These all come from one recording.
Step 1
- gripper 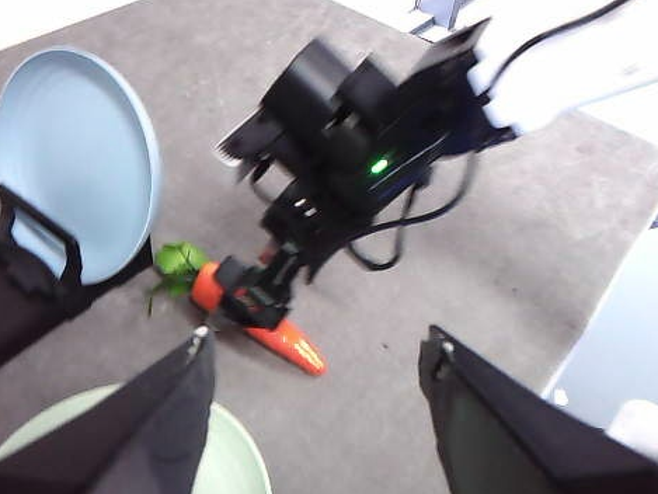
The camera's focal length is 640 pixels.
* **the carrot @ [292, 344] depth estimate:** 53.8 centimeters.
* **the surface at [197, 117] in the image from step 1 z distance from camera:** 77.6 centimeters.
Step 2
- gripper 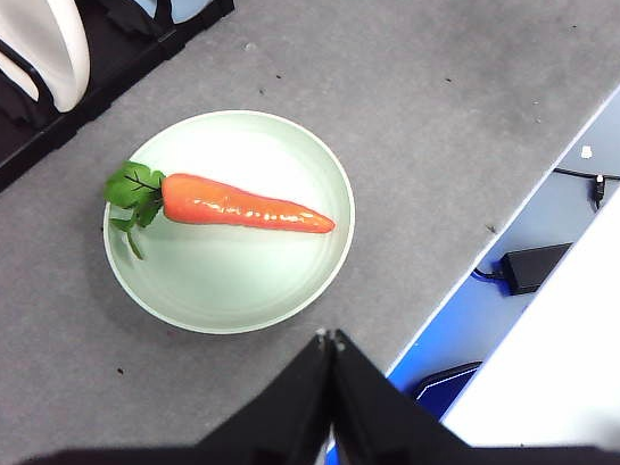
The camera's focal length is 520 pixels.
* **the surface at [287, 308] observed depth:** 40.3 centimeters.
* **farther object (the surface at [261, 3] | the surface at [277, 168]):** The surface at [261, 3].
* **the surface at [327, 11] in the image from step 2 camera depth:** 54.3 centimeters.
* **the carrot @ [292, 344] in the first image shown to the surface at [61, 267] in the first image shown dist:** 21.4 centimeters.
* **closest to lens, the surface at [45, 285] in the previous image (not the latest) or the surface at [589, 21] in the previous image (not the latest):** The surface at [589, 21] in the previous image (not the latest).
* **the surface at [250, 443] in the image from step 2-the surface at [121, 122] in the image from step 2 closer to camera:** The surface at [250, 443] in the image from step 2.
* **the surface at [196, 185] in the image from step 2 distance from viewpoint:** 41.9 centimeters.
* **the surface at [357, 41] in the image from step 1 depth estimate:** 95.1 centimeters.
